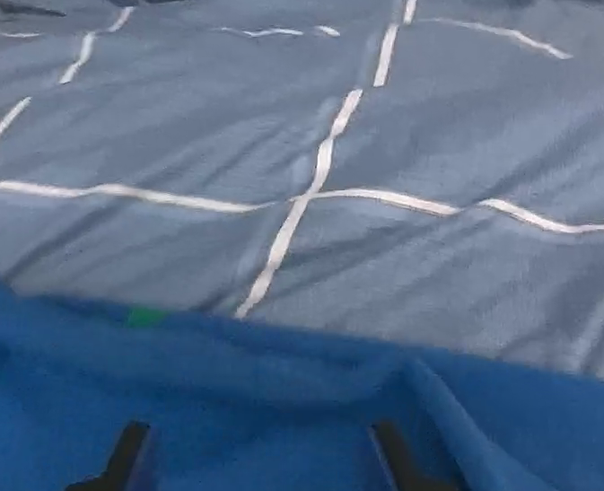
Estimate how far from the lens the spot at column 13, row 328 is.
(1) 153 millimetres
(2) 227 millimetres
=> 2
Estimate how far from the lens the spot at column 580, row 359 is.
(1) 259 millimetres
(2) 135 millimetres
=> 1
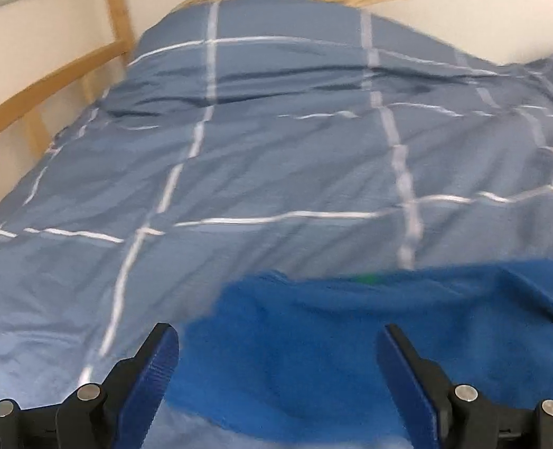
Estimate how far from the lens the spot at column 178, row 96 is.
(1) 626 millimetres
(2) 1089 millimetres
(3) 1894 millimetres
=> 1
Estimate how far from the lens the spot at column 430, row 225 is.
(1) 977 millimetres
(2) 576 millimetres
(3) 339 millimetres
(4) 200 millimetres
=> 3
